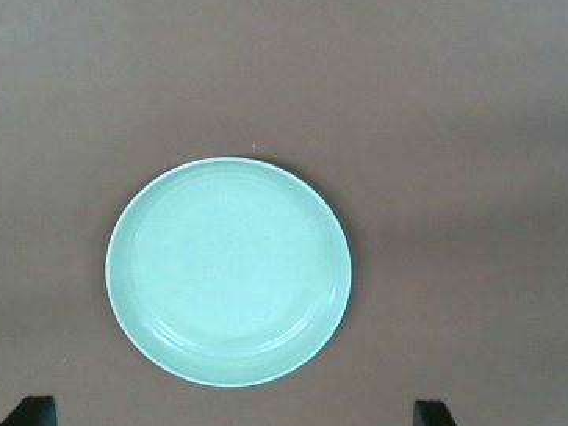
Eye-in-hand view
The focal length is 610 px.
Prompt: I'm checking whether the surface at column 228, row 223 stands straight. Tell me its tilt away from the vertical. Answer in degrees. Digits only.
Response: 89

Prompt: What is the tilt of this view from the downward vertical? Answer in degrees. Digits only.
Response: 16

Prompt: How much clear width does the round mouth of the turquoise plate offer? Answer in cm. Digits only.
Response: 18.6

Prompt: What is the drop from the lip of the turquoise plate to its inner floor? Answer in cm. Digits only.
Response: 1.7

